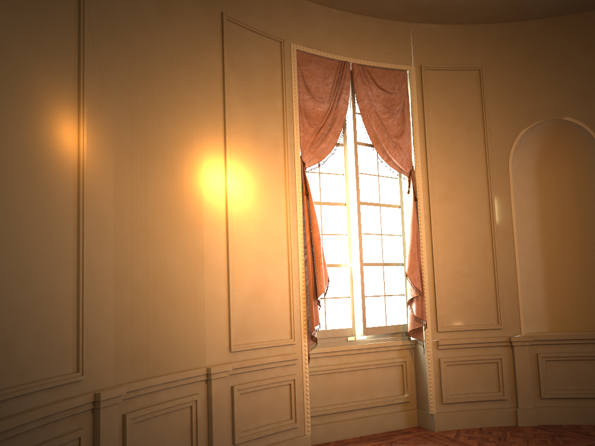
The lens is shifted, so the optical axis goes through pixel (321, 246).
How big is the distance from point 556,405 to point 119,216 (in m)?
4.50

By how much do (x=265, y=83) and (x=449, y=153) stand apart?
2.09 meters

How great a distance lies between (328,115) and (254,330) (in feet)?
7.10

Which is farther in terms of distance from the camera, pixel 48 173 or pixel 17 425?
pixel 48 173

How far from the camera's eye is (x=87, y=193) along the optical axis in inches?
119

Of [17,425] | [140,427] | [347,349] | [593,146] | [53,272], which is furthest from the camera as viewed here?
[593,146]

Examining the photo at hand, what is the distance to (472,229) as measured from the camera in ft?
17.7

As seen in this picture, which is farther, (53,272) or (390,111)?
(390,111)

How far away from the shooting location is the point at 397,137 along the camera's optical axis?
533 cm

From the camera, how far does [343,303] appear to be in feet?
16.8

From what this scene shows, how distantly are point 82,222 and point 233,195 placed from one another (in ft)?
4.83

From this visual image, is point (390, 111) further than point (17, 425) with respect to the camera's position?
Yes

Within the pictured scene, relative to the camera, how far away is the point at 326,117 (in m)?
4.94

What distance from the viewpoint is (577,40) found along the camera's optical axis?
5.45 m

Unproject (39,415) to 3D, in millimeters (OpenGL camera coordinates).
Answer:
(-1366, -817, -2495)

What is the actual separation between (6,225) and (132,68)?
1.55 metres

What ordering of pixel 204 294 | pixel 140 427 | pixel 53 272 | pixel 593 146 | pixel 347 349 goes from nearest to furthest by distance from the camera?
1. pixel 53 272
2. pixel 140 427
3. pixel 204 294
4. pixel 347 349
5. pixel 593 146

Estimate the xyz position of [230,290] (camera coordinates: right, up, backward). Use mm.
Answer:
(-718, -349, -4095)

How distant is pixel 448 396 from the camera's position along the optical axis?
5162 millimetres

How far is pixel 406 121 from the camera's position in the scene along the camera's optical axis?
536 cm

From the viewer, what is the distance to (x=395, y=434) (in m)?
5.06

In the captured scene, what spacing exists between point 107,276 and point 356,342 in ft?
8.84

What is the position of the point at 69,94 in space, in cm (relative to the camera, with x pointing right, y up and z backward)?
(-143, 87, -292)
